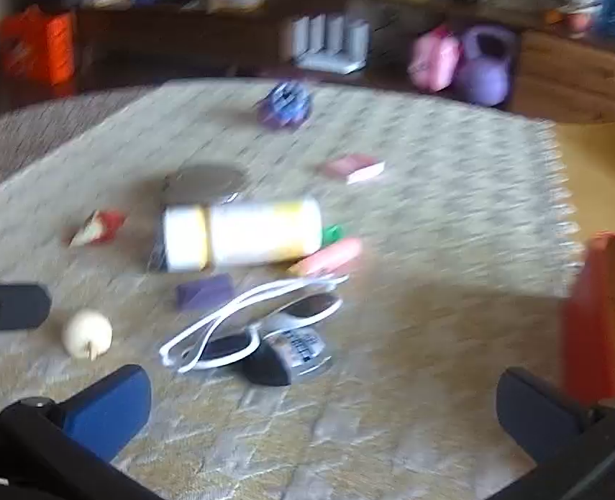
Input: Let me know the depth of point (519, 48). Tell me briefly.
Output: Estimated at 153 centimeters.
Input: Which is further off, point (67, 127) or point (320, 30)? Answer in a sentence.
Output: Point (320, 30) is farther.
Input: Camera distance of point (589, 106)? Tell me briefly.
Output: Close to 150 centimeters.
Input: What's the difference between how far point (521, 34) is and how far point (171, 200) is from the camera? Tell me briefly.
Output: About 109 centimeters further away.
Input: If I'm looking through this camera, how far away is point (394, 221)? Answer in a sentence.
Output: It's roughly 45 centimeters from the lens.
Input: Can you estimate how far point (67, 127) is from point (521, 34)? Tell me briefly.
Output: approx 144 centimeters
